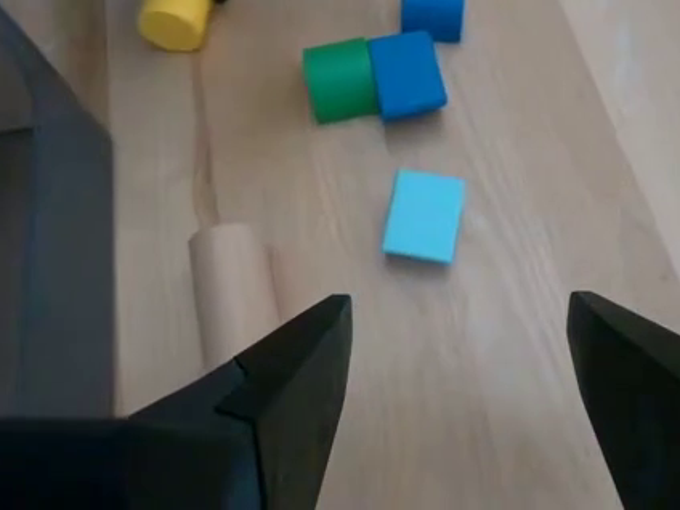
<question>Would 'it's to the left of the tan cylinder at (230, 287)' be a correct hint for locating the light blue block at (425, 215) in this photo?</question>
<answer>no</answer>
<question>To correct an aim that landed on the tan cylinder at (230, 287) when the light blue block at (425, 215) was the target, which way in the image should it move, right or left?</question>
<answer>right</answer>
